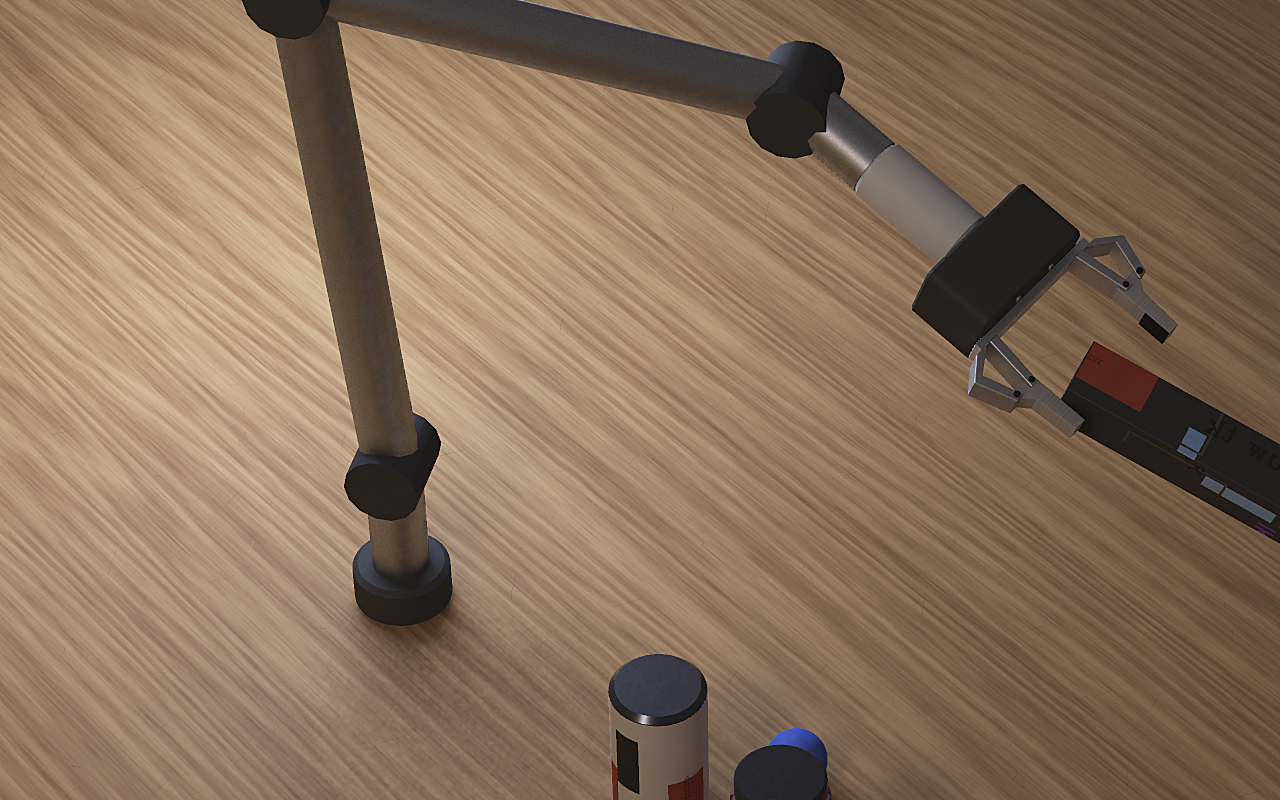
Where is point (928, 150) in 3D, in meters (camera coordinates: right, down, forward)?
(0.237, -0.205, 3.258)

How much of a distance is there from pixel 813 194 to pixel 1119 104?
28.1cm

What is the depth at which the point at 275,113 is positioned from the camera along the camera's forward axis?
10.873 feet

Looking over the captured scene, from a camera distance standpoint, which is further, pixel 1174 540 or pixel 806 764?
pixel 1174 540

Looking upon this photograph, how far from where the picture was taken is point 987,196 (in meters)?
3.21

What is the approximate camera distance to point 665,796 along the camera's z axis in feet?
8.74

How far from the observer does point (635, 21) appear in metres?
3.40

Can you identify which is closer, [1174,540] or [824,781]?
[824,781]

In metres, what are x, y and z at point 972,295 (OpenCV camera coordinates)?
(0.214, -0.067, 2.556)

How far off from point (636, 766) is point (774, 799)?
15.1 centimetres

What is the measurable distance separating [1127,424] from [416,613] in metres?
0.58

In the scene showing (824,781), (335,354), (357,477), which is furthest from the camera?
(335,354)

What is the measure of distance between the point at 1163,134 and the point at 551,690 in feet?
2.61

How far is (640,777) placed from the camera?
2.66m

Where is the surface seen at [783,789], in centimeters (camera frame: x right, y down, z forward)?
(9.2, 24.9, 253.4)

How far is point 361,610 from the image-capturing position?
2.87 meters

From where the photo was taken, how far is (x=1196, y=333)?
308.0 cm

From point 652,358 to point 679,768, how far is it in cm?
50.5

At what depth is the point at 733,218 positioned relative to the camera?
319.8 centimetres

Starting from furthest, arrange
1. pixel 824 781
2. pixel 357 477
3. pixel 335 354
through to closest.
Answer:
1. pixel 335 354
2. pixel 357 477
3. pixel 824 781

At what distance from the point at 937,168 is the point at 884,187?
2.142 ft

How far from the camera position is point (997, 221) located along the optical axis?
2.58 meters
